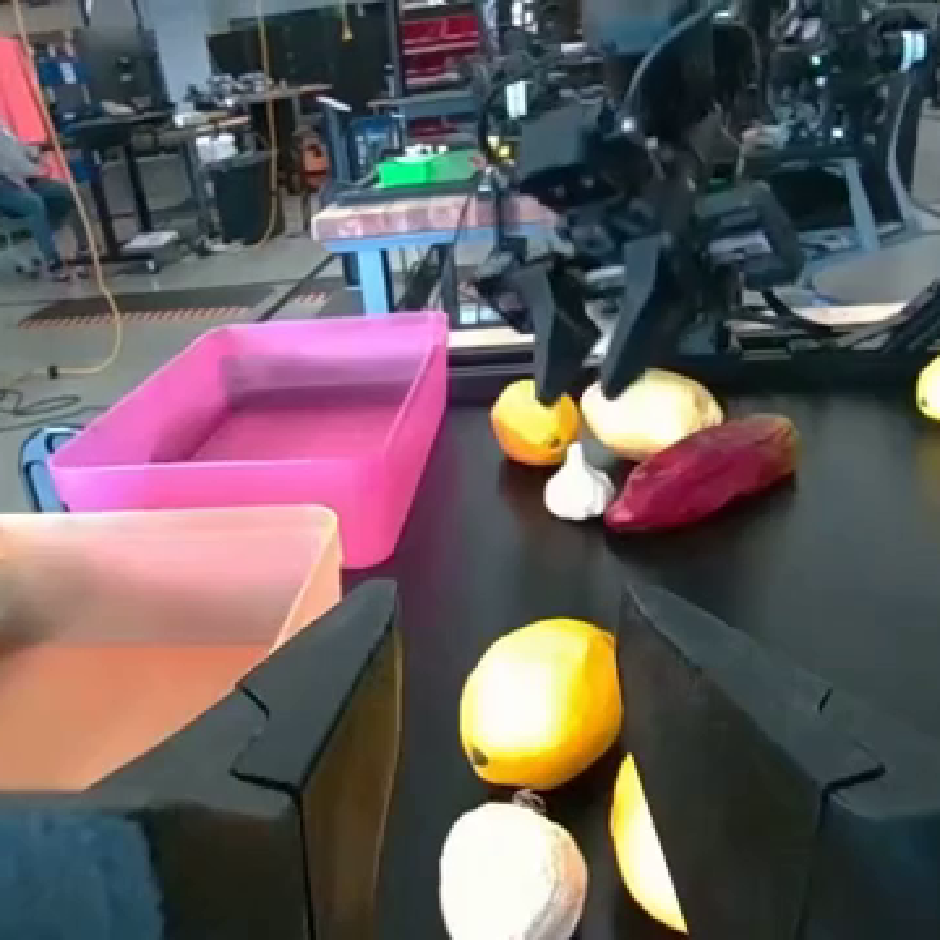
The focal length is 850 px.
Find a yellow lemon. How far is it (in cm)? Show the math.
Location: (544, 682)
Endpoints: (540, 622), (540, 787)
Apparent span = 787 - 622 = 165 px
Real span: about 5.5 cm
Distance = focal length * real span / apparent span = 850 * 5.5 / 165 = 28.3 cm
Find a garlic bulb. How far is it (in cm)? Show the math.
Location: (515, 865)
Endpoints: (439, 865), (583, 865)
Apparent span = 583 - 439 = 144 px
Real span: about 4.2 cm
Distance = focal length * real span / apparent span = 850 * 4.2 / 144 = 24.8 cm
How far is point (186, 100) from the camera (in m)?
4.876
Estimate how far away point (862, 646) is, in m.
0.342
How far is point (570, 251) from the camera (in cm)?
45.6
